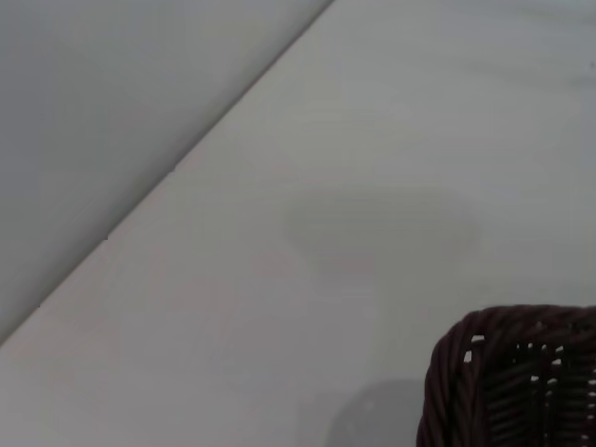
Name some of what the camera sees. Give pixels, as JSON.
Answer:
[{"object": "basket", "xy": [533, 393]}]

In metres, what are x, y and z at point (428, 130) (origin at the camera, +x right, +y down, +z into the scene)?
(0.085, -0.061, 0.419)

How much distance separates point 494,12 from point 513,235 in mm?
217

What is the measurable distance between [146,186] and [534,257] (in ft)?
0.770

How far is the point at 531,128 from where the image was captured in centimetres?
41.5

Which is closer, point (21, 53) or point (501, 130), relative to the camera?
point (21, 53)

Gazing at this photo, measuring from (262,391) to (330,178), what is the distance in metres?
0.144

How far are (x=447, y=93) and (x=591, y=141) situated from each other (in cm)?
9.6

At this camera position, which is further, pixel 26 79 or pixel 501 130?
pixel 501 130

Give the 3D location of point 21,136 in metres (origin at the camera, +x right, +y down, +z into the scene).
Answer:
(-0.131, -0.041, 0.310)

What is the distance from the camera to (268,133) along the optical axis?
424mm

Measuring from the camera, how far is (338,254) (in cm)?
35.9

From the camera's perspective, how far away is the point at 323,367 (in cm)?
31.6

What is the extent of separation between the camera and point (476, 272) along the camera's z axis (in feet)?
1.136

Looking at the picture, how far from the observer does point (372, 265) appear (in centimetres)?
35.3

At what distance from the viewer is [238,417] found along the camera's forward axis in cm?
30.2

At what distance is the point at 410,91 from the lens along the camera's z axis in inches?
17.47
